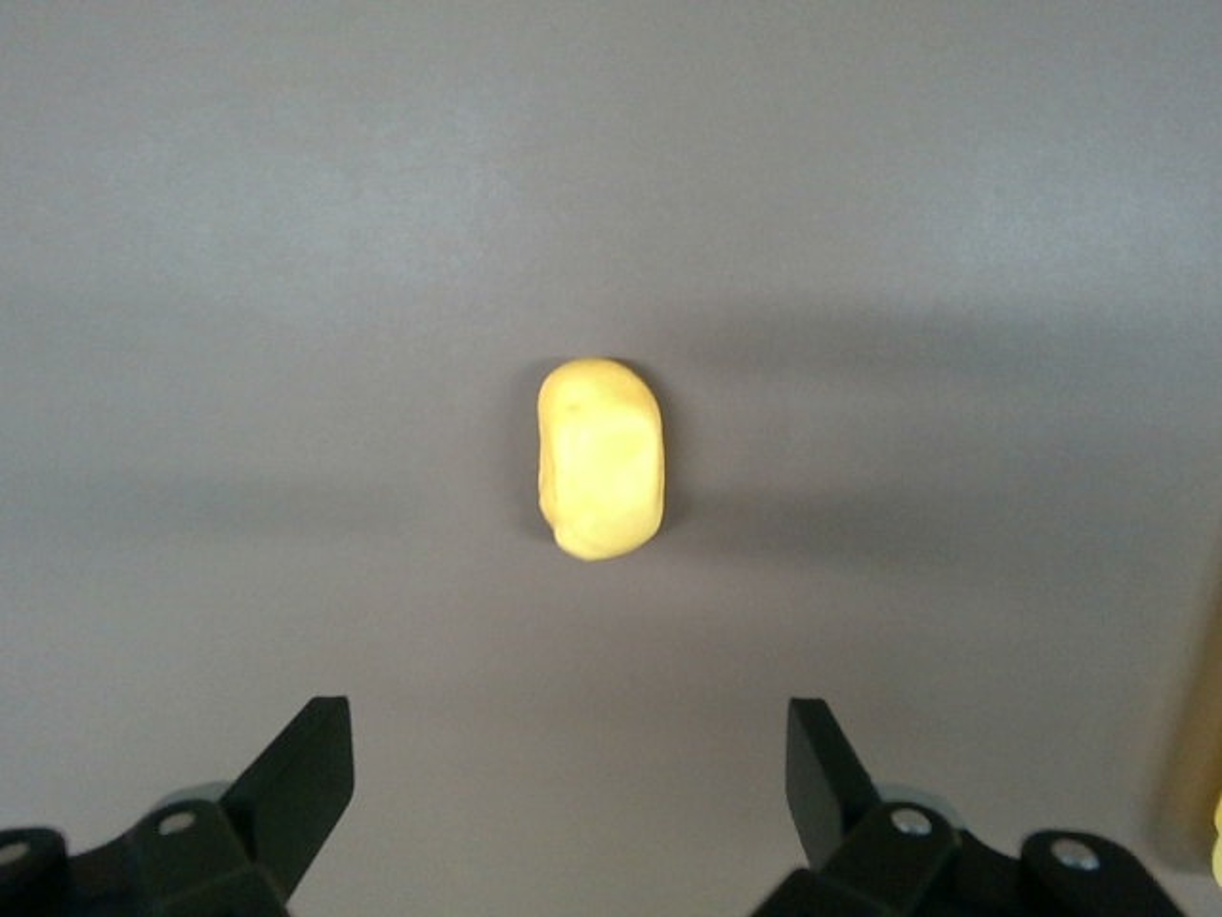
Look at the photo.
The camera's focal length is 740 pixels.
<question>How far should the jaws open to grab the potato near (604, 461)?</question>
<answer>around 2.2 in</answer>
<question>Give the true size of the potato near (604, 461) along its longest axis.</question>
<answer>around 3.5 in</answer>
